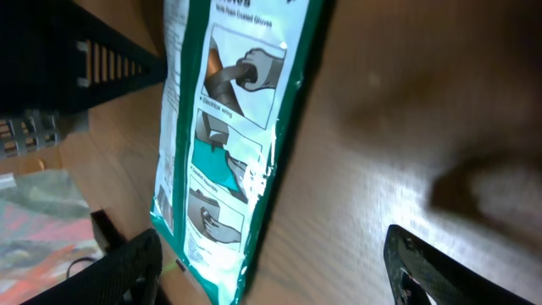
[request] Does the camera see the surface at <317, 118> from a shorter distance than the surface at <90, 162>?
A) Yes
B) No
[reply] A)
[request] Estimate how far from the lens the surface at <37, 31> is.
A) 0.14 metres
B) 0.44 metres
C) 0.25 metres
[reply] A)
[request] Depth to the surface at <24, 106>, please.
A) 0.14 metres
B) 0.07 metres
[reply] A)
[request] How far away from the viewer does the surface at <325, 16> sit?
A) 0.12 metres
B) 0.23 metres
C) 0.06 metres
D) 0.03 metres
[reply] A)
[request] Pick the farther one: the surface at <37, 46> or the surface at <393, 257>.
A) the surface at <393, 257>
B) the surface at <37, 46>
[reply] B)
